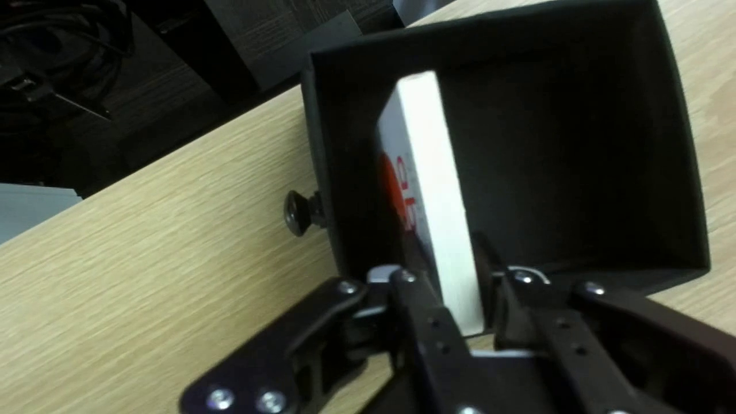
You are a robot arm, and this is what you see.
(1) What's the z-distance of the low matte-black box at (552, 161) from the camera? (in centimetres) Roughly is fine. Write numbers in words.
Solution: Twenty-five centimetres
(2) What's the distance from my viewpoint to the thin white-and-red book at (439, 190)? (in centimetres) Roughly is fine. Write numbers in words.
Solution: Fifteen centimetres
(3) What's the range from the camera to the point at (489, 248)? (in centimetres) Roughly is fine. Write numbers in words.
Solution: Fifteen centimetres
